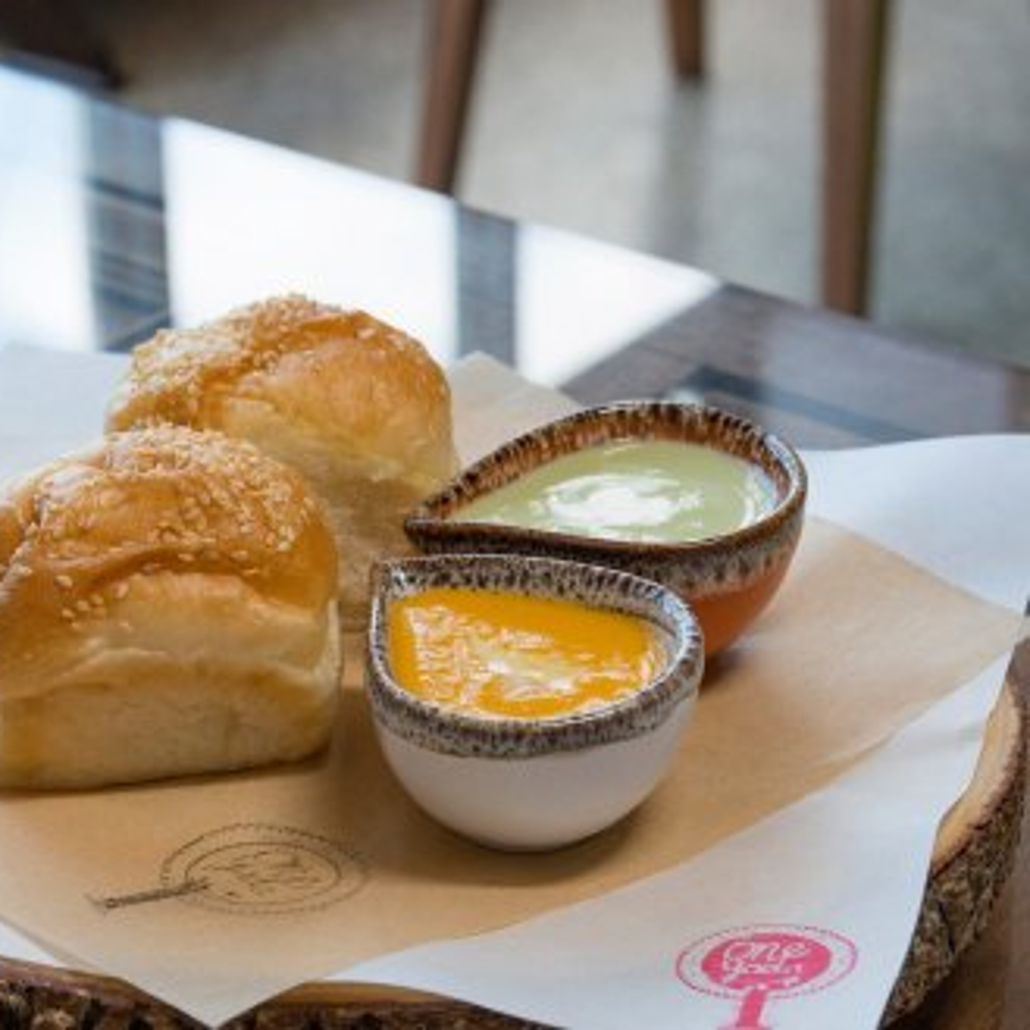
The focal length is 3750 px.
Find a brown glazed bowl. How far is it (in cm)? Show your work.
Pixel: (671, 565)
Edges: (427, 499), (799, 530)
Apparent span = sqrt((799 - 427)**2 + (530 - 499)**2) = 373 px
Real span ~ 6.7 cm
Distance from the camera = focal length * real span / apparent span = 3750 * 6.7 / 373 = 67.4 cm
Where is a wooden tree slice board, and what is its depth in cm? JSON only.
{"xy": [101, 1003], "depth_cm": 60.3}
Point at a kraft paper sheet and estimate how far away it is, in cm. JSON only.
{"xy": [342, 803], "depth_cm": 65.5}
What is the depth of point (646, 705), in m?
0.622
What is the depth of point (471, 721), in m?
0.623
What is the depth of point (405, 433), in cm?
71.2
